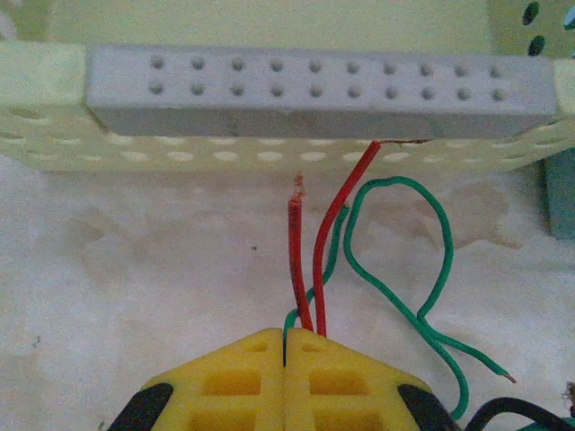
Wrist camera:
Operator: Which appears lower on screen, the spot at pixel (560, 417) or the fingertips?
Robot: the spot at pixel (560, 417)
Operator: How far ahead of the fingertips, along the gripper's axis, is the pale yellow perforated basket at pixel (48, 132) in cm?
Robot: 2.0
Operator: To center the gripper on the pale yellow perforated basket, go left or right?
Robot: left
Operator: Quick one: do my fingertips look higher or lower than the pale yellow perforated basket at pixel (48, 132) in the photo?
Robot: lower
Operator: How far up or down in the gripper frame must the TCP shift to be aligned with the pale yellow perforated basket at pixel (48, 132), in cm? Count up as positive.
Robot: 5.2
